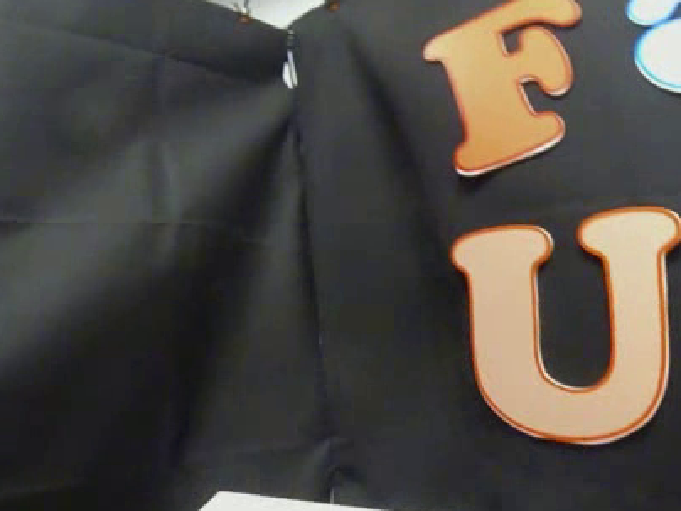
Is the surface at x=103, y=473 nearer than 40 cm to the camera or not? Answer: Nope
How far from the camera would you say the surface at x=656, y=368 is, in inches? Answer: About 21.0 in
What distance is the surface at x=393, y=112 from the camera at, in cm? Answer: About 91.9 cm
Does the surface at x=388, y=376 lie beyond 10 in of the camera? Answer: Yep
